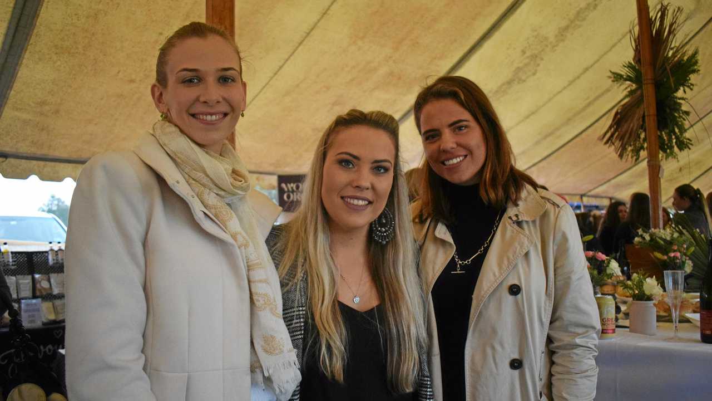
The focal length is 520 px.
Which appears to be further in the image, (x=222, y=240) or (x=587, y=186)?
(x=587, y=186)

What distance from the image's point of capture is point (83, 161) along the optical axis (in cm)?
441

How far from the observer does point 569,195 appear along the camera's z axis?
10.3 m

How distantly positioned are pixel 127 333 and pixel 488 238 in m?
1.13

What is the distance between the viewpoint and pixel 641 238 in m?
3.78

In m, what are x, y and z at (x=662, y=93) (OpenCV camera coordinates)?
(2.95, -1.03, 5.05)

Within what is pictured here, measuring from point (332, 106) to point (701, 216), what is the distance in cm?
369

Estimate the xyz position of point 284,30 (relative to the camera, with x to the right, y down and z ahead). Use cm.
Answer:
(-62, -146, 451)

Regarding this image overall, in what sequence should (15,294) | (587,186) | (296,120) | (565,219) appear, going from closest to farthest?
(565,219), (15,294), (296,120), (587,186)

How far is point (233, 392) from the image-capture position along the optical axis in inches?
45.1

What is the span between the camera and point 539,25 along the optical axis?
5723mm

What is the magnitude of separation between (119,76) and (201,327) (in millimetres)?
3610

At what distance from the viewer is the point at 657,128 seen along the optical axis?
16.1 ft

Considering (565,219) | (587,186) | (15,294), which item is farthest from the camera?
(587,186)

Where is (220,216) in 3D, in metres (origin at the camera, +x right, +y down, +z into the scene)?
(-0.32, 0.04, 1.25)

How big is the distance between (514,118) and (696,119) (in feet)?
14.5

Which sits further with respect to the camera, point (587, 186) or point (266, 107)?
point (587, 186)

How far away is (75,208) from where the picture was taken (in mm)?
1067

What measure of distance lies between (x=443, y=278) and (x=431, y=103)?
22.7 inches

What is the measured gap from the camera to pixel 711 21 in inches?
267

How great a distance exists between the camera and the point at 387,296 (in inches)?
61.7

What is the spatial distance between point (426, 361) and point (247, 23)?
11.4 ft

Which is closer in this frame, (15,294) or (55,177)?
(15,294)
